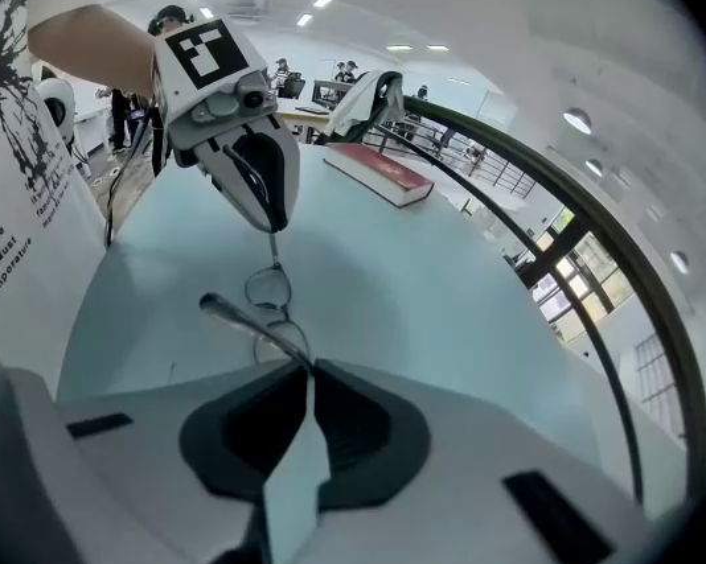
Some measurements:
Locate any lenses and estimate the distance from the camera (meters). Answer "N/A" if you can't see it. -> (266, 288), 0.22 m
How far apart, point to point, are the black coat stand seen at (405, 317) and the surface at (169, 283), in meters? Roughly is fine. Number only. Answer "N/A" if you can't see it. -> N/A
